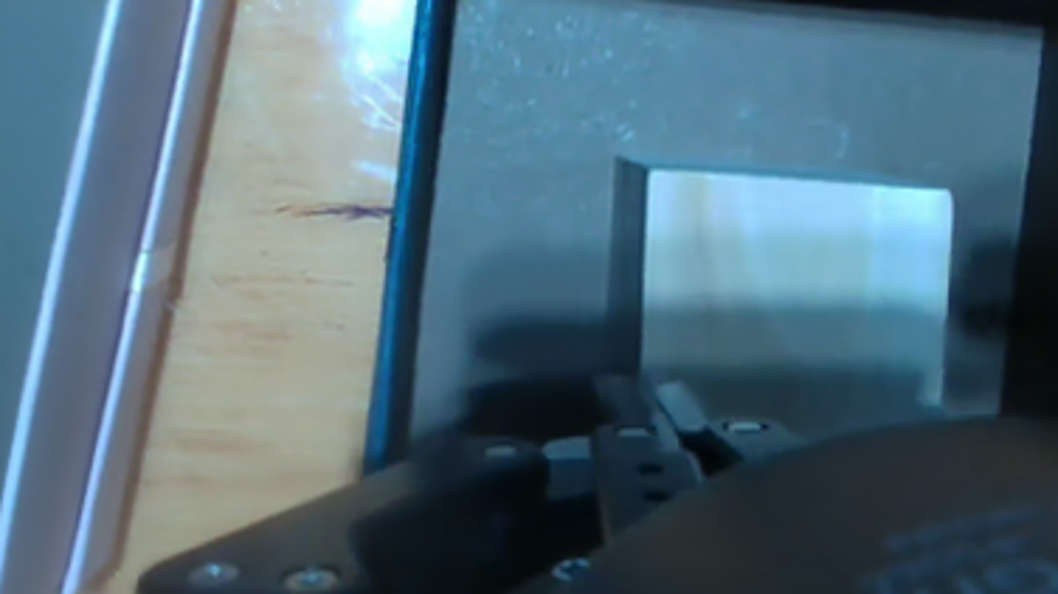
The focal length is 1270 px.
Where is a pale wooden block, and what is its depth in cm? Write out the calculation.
Location: (797, 260)
Edge pixels: (641, 272), (947, 298)
Size in the image = sqrt((947 - 641)^2 + (298 - 272)^2) = 307 px
Actual size ≈ 5.8 cm
Depth = focal length * actual size / size in the image = 1270 * 5.8 / 307 = 24.0 cm
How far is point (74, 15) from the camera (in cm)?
31.4
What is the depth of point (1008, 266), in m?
0.30
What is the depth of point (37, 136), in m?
0.32
